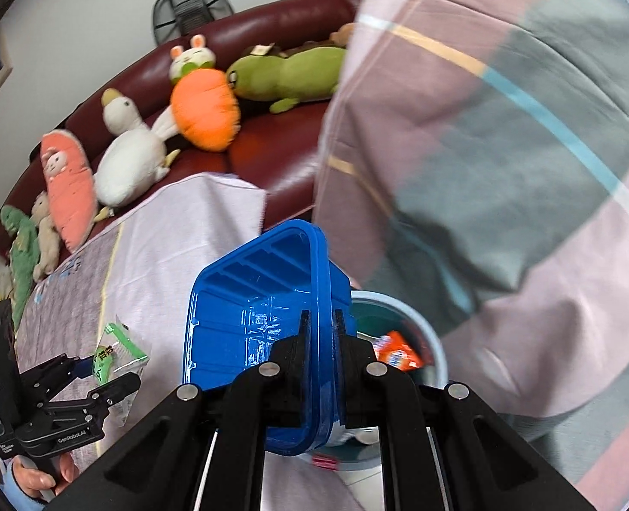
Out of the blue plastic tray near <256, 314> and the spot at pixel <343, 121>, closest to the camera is the blue plastic tray near <256, 314>.
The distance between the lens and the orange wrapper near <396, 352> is 33.9 cm.
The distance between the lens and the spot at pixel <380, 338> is 35.5 cm.
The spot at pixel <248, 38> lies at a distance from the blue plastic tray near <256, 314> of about 103.2 cm.
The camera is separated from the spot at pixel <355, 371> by 8.0 cm.
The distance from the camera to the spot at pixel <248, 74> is 66.6 cm.
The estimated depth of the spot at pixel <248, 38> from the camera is 72.5 cm.
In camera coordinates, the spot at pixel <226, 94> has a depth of 73.6 cm.
